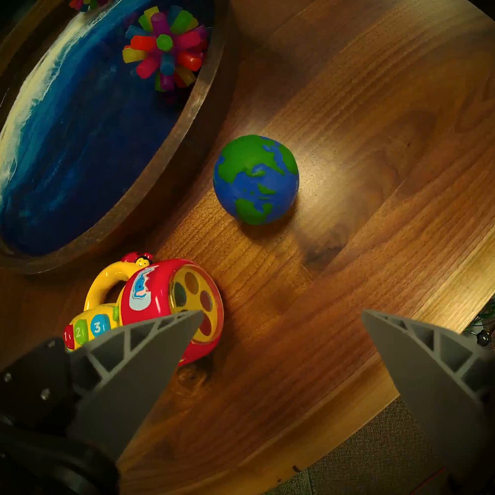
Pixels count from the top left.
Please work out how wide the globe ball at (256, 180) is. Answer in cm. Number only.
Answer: 6.0
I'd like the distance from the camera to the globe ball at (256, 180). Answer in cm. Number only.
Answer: 15.2
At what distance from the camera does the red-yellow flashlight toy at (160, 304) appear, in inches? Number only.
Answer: 5.6
